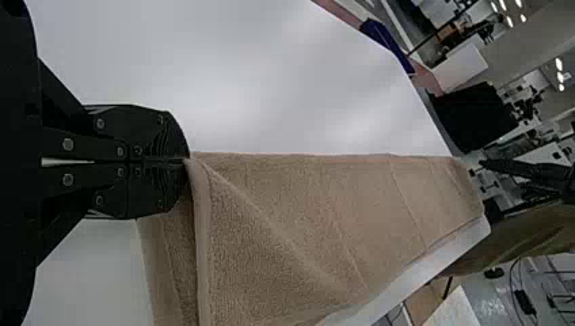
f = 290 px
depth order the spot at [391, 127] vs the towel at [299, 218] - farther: the spot at [391, 127]
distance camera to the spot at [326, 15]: 672 mm
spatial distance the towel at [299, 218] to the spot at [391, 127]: 400 mm
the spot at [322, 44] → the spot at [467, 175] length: 493 mm
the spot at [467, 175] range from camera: 731 mm
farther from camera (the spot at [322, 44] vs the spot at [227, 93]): the spot at [322, 44]
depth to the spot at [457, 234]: 573 mm
